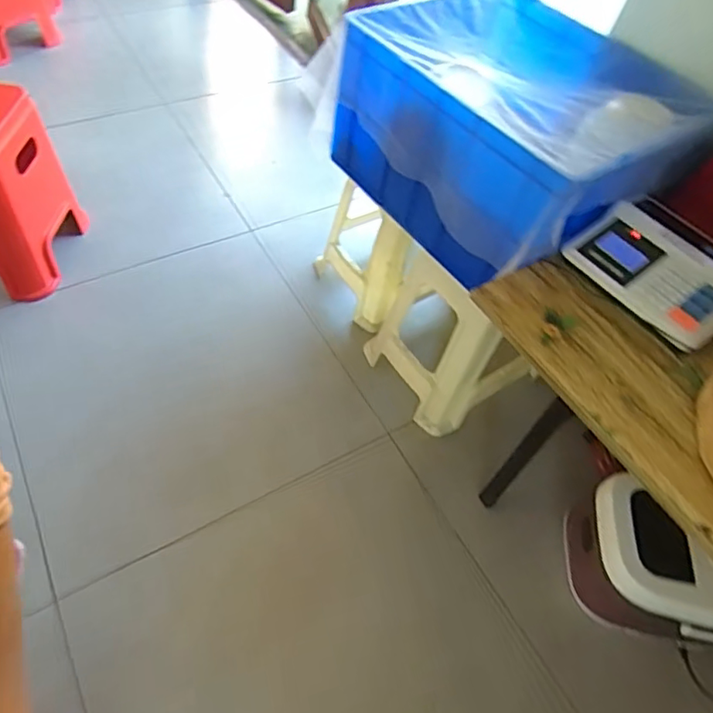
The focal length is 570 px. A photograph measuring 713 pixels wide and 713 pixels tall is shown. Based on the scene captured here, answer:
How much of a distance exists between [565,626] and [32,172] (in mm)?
1571

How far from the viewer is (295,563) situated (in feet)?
4.176

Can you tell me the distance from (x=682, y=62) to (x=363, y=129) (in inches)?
26.76

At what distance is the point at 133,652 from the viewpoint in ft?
3.673

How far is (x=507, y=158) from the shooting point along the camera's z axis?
892mm

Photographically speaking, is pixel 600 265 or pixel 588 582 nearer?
pixel 600 265

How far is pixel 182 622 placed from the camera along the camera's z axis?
3.821 ft

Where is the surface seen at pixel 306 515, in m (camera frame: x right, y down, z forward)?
(-0.116, 0.352, 1.307)

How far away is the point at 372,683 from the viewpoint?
1211 millimetres

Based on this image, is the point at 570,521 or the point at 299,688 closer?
the point at 299,688

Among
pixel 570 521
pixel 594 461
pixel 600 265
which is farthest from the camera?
pixel 594 461

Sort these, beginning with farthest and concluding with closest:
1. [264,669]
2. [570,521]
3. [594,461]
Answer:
[594,461] > [570,521] > [264,669]

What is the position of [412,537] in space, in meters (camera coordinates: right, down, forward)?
(0.121, 0.402, 1.341)

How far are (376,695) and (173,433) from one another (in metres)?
0.708

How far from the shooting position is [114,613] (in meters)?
1.130

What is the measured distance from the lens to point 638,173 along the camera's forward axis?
35.92 inches

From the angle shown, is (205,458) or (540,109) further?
(205,458)

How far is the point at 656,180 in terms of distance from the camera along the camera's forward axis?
0.953 m

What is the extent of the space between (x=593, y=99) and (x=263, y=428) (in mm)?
1011

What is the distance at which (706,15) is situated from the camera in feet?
3.656

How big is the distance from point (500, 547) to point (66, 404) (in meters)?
1.094

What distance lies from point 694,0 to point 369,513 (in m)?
1.250

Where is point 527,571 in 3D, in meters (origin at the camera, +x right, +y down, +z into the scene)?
(0.362, 0.454, 1.303)
